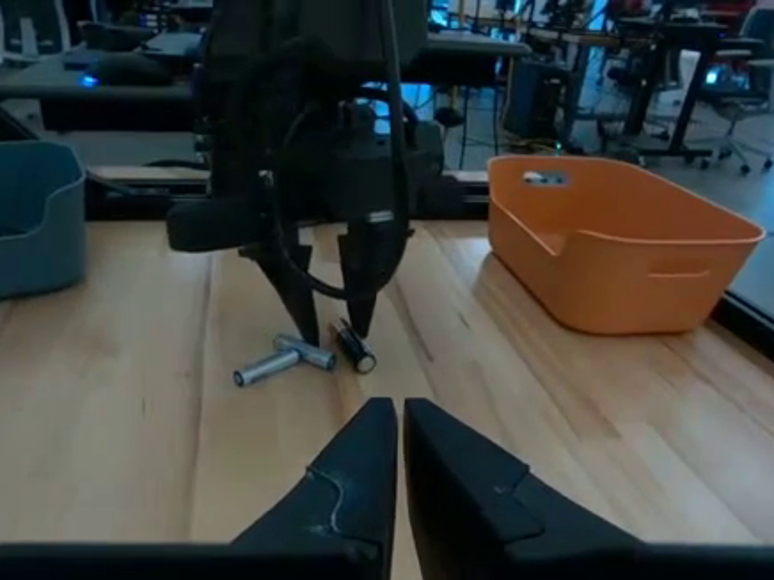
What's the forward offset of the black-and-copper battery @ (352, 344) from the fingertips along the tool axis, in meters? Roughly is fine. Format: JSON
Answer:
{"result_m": 0.24}
